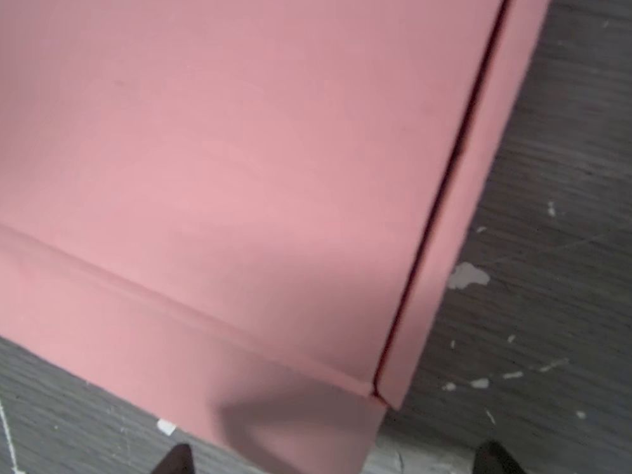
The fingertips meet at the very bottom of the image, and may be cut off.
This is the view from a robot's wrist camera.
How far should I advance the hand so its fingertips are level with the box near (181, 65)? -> 2.9 cm.
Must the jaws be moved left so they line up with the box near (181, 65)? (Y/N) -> Y.
